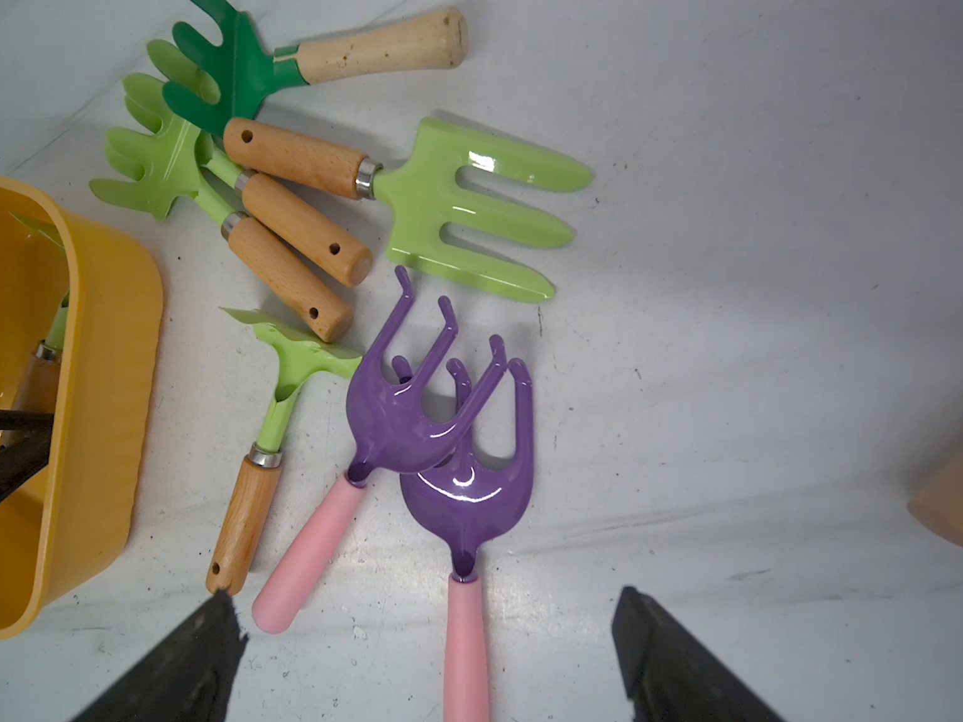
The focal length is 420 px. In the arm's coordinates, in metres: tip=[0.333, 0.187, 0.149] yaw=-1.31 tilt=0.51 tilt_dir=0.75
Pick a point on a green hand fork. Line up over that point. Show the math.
Green hand fork: at (428, 40)
Spot straight below the gripper: (496, 478)
Error right in the picture: about -0.031 m
Error up in the picture: about 0.197 m
Picture right, in the arm's axes = (cos(yaw), sin(yaw)) = (cos(-1.31), sin(-1.31)) = (0.258, -0.966)
Picture up, in the arm's axes = (-sin(yaw), cos(yaw)) = (0.966, 0.258)
Move = error right * picture right + error up * picture up = -0.031 * (0.258, -0.966) + 0.197 * (0.966, 0.258) = (0.182, 0.081) m
Target = tip + move = (0.333, 0.187) + (0.182, 0.081) = (0.515, 0.268) m
Distance to move = sqrt(0.182^2 + 0.081^2) = 0.199 m
Already lined up (within 0.02 m)? 0.199 >= 0.02, so no
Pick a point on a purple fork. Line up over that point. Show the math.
Purple fork: at (403, 443)
Spot straight below the gripper: (496, 478)
Error right in the picture: about -0.047 m
Error up in the picture: about 0.016 m
Picture right, in the arm's axes = (cos(yaw), sin(yaw)) = (cos(-1.31), sin(-1.31)) = (0.258, -0.966)
Picture up, in the arm's axes = (-sin(yaw), cos(yaw)) = (0.966, 0.258)
Move = error right * picture right + error up * picture up = -0.047 * (0.258, -0.966) + 0.016 * (0.966, 0.258) = (0.003, 0.050) m
Target = tip + move = (0.333, 0.187) + (0.003, 0.050) = (0.336, 0.237) m
Distance to move = sqrt(0.003^2 + 0.050^2) = 0.050 m
Already lined up (within 0.02 m)? 0.050 >= 0.02, so no
